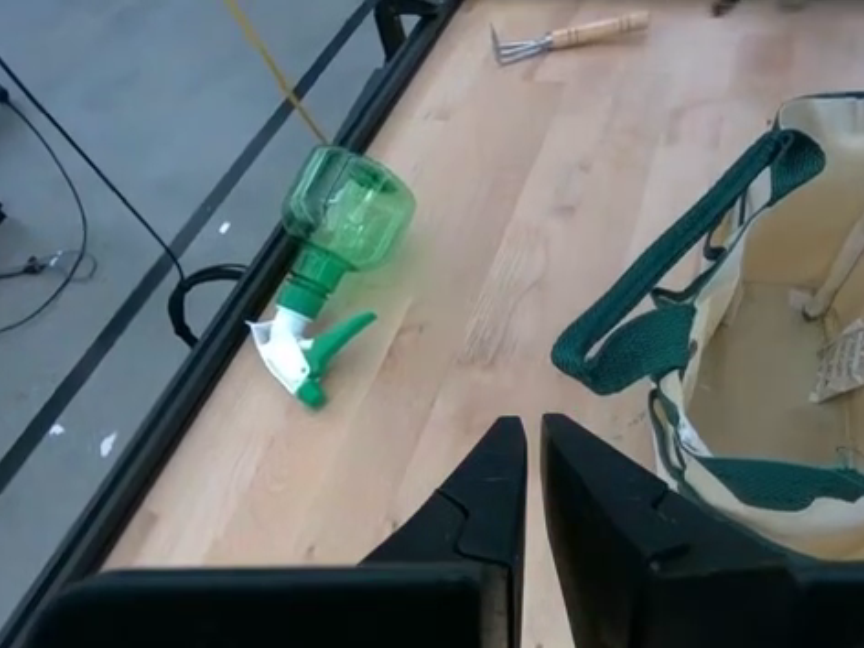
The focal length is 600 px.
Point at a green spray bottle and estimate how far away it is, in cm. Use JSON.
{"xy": [348, 207], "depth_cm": 40.9}
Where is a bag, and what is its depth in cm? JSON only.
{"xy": [813, 354], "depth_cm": 35.3}
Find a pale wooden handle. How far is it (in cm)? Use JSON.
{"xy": [584, 33], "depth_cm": 57.6}
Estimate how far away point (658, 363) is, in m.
0.20
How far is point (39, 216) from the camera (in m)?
2.03
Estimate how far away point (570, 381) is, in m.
0.38
